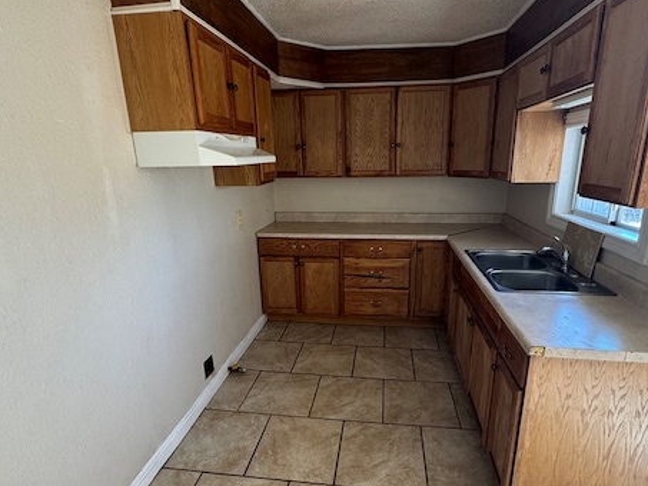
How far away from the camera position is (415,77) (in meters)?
3.02

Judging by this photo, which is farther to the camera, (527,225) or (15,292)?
(527,225)

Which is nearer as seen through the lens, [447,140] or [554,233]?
[554,233]

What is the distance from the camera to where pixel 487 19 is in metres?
2.42

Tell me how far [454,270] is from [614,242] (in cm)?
114

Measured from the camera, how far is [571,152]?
7.72ft

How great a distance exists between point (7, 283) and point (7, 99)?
559 millimetres

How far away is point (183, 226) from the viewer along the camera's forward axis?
2.12 metres

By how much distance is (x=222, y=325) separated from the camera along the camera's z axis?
260 centimetres

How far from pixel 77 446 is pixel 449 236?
266 centimetres

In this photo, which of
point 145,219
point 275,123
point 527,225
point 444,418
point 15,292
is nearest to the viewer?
point 15,292

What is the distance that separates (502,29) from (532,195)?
3.97 ft

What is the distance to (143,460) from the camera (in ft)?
5.76

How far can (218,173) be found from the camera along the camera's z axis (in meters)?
2.49

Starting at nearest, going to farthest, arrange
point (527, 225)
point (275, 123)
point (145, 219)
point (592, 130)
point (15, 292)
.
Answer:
1. point (15, 292)
2. point (592, 130)
3. point (145, 219)
4. point (527, 225)
5. point (275, 123)

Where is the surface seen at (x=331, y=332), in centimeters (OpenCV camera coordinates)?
(7, 82, 324)

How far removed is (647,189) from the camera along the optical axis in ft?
3.84

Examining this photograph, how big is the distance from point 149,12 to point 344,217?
2.45 meters

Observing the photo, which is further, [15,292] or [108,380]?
[108,380]

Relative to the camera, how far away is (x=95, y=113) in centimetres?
148

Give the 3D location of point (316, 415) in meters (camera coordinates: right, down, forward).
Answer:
(-0.04, 1.06, 2.18)

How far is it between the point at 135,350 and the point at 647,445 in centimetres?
215

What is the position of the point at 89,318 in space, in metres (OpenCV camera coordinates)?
(-0.92, 0.30, 1.46)
